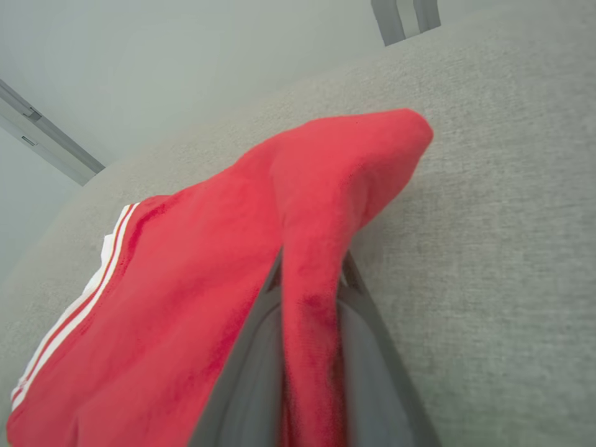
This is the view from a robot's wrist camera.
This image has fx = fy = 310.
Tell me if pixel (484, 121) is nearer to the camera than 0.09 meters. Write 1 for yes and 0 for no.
0

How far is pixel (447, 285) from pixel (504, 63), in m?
0.144

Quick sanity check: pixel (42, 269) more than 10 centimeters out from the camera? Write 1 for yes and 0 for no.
1

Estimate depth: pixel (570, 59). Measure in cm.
14.6

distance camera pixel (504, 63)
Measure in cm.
16.9

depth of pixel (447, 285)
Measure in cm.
10.8

